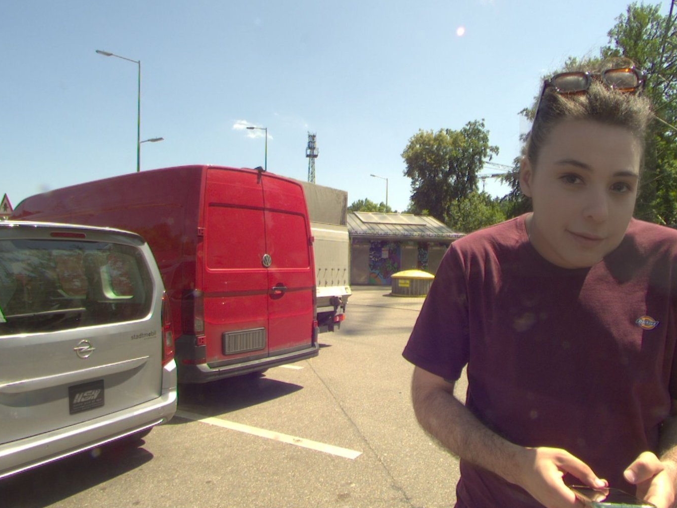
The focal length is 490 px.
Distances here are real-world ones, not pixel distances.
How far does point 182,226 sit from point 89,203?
201cm

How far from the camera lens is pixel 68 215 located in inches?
256

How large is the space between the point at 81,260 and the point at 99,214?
225 cm

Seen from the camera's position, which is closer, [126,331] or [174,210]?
[126,331]

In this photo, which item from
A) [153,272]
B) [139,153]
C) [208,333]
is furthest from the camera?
[139,153]

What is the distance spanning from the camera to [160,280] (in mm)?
3983

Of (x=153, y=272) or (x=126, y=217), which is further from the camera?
(x=126, y=217)

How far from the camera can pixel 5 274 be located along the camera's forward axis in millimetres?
3203

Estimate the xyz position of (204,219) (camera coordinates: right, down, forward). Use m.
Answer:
(-1.43, -0.33, 4.97)

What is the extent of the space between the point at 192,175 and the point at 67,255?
201cm

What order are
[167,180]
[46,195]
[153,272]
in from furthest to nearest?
1. [46,195]
2. [167,180]
3. [153,272]

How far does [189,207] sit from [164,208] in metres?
0.41

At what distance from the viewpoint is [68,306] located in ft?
10.7

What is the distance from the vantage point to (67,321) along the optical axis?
323 cm

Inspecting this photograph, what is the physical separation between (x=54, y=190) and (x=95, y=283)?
3363 mm

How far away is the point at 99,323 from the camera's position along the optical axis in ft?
11.2

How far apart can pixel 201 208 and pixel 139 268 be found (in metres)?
1.23

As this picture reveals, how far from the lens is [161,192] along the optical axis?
532 cm

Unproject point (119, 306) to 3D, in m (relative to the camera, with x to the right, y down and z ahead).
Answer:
(-1.67, 0.37, 3.64)

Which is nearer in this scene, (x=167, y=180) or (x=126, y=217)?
(x=167, y=180)

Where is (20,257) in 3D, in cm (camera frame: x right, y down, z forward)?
(-209, 2, 318)

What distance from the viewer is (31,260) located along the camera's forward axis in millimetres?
3172

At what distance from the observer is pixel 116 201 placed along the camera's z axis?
5.84 metres
